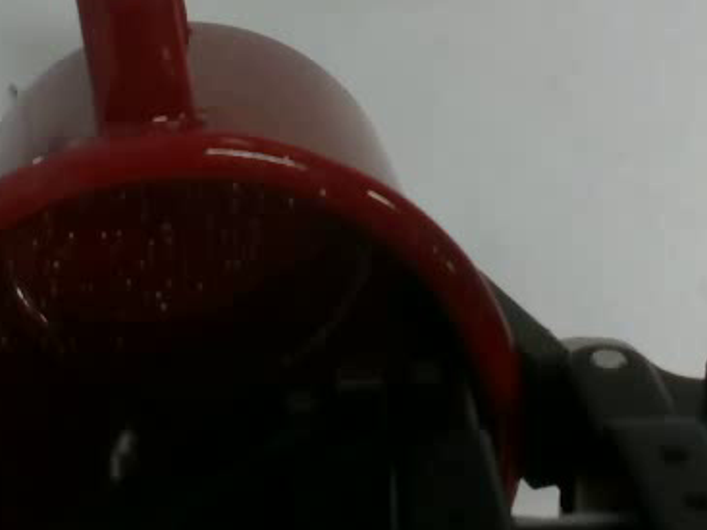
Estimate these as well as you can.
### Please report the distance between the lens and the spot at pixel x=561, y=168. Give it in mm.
285

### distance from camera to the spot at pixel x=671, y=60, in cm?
28.4

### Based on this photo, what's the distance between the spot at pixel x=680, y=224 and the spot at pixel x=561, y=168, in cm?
3.0

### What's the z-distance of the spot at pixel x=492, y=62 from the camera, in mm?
286

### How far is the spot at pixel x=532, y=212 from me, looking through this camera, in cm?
28.6

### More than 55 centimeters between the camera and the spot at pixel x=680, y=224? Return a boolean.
False

